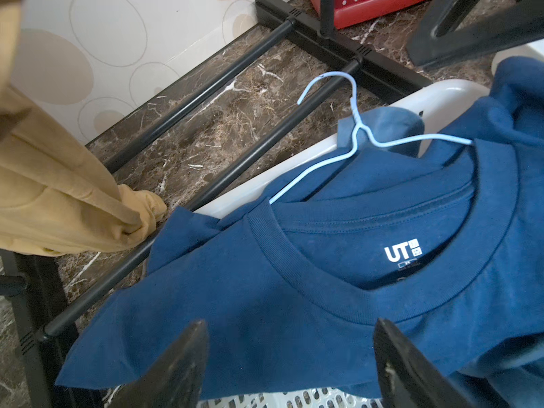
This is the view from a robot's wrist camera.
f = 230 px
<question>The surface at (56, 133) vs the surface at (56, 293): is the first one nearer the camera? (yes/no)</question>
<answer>yes</answer>
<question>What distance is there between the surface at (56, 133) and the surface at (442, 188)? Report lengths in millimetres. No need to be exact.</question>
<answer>259 mm</answer>
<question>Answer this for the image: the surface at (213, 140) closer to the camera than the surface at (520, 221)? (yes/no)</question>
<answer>no</answer>
